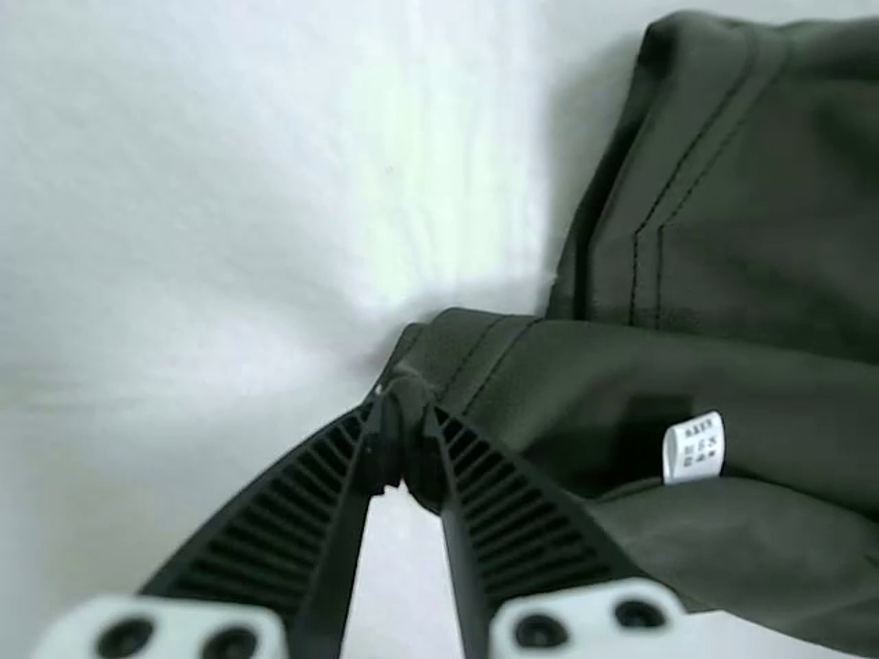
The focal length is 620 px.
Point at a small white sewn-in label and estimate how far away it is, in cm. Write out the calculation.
Pixel: (694, 448)
Edges: (662, 452), (725, 442)
Apparent size = sqrt((725 - 662)^2 + (452 - 442)^2) = 64 px
Physical size: about 1.5 cm
Distance from the camera = focal length * physical size / apparent size = 620 * 1.5 / 64 = 14.5 cm
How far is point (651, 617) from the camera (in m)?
0.075
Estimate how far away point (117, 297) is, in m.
0.148
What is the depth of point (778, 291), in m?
0.143
